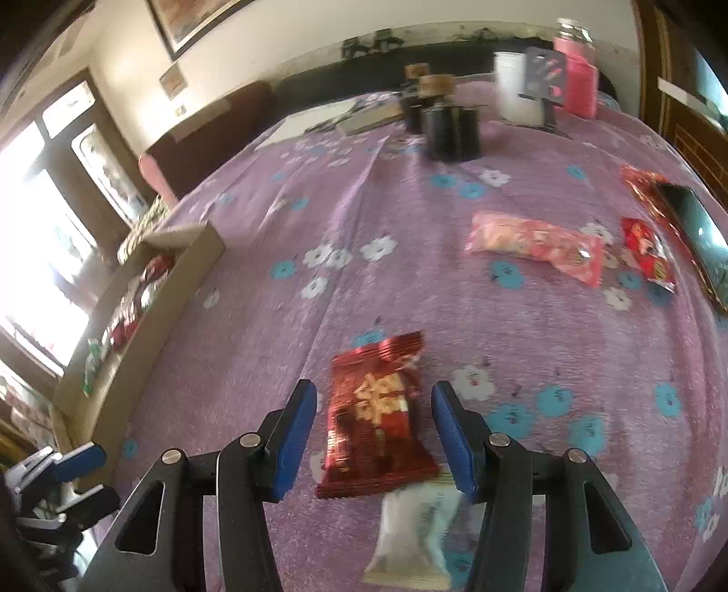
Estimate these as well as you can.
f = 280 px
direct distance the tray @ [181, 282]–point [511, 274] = 26.8 cm.
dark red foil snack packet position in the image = [376, 414]
